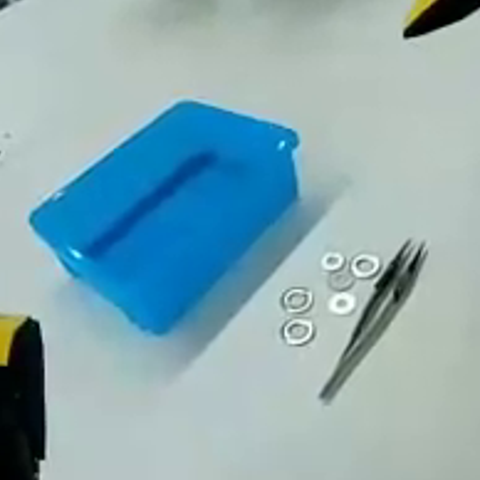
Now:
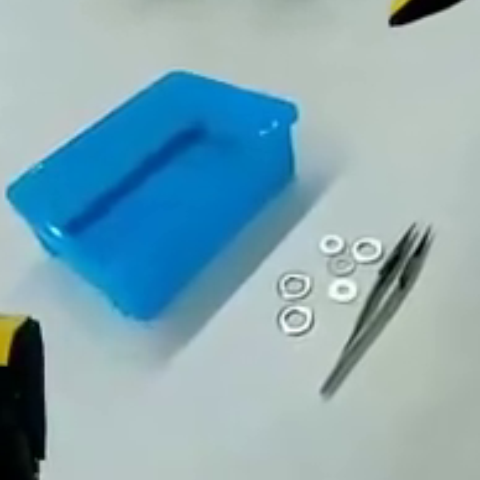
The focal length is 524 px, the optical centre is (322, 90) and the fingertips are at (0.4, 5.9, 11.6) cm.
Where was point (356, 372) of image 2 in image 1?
[353, 380]
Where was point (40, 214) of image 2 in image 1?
[62, 238]
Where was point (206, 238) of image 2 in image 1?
[215, 258]
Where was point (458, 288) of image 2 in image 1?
[458, 299]
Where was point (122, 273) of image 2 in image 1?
[139, 291]
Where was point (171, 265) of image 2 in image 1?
[183, 283]
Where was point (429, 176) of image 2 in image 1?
[433, 193]
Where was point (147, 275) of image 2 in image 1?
[161, 293]
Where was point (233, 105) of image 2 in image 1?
[239, 132]
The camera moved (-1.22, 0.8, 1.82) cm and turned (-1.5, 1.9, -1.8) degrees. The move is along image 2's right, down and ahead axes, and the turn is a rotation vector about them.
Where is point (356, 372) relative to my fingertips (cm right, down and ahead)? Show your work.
In image 1: (353, 380)
Lens distortion: large, but it has little effect on this depth
Without the rotation = (353, 380) rotated by (1.5, -1.9, 1.8) degrees = (327, 363)
Shift in x = 327 - 356 = -29 px
Pixels from centre = 327 - 322 = 5 px
Depth = (focal length * move right - pixels from centre * move ahead) / shift = (524 * (-1.22) - 5 * 1.82) / (-29) = (-639.28 - 9.1) / (-29) = -648.38 / (-29) = 22.4 cm
Right of the camera ≈ 1.6 cm
Down from the camera ≈ 13.5 cm
From the fingertips = (right, down, depth) - fingertips = (1.6, 13.5, 22.4) - (0.4, 5.9, 11.6) = (1.2, 7.6, 10.8) cm
Would closing now pinch that exact spot? no
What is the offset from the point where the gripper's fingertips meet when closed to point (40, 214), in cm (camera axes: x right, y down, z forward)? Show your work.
In image 1: (62, 238)
Lens distortion: too large to triangulate
Depth by eye ≈ 30.2 cm
Right of the camera ≈ -18.5 cm
Down from the camera ≈ 8.2 cm
From the fingertips = (right, down, depth) - fingertips = (-18.5, 8.2, 30.2) - (0.4, 5.9, 11.6) = (-18.9, 2.3, 18.6) cm
Would closing now pinch that exact spot? no
